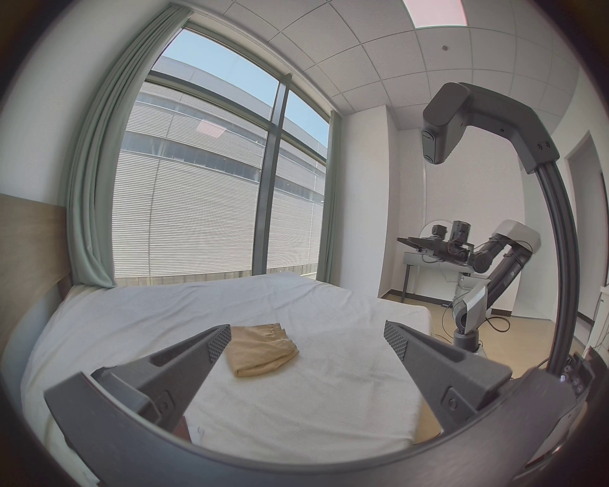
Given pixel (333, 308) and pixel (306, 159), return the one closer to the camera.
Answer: pixel (333, 308)
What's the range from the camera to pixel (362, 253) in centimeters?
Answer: about 214 centimetres
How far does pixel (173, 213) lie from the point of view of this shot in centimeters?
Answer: about 107 centimetres
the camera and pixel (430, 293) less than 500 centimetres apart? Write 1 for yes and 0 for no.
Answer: 1
